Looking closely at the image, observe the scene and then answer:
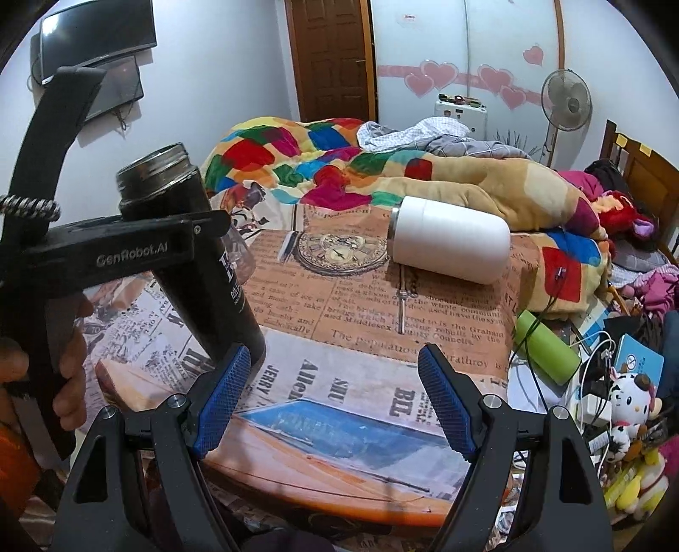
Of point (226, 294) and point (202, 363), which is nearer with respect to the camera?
point (226, 294)

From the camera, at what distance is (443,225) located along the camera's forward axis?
253mm

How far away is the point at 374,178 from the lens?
680mm

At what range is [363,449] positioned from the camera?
18.8cm

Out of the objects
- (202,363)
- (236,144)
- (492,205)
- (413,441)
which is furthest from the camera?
(236,144)

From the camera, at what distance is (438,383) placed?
9.4 centimetres

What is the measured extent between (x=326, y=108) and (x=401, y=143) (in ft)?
6.877

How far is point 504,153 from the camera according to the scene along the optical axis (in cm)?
55.7

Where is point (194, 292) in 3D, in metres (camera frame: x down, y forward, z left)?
(0.008, 0.165, 0.096)

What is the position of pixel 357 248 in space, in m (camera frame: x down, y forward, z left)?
(-0.044, 0.353, -0.035)

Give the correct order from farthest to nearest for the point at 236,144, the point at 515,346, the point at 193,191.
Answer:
the point at 236,144 > the point at 515,346 > the point at 193,191

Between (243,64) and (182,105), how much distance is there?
801 mm

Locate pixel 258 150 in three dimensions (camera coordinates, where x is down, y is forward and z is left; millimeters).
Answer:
(-415, 745, 234)

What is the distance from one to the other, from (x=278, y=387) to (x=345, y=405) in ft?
0.221

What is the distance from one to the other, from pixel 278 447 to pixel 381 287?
207mm

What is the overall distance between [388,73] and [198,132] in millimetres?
1439

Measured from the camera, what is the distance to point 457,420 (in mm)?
74

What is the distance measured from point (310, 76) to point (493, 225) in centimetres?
282.1

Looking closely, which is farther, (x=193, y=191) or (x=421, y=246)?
(x=421, y=246)

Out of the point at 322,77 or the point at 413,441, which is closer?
the point at 413,441

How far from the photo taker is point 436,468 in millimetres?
165

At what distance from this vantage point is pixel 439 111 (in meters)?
1.335

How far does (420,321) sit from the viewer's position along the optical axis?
0.266m
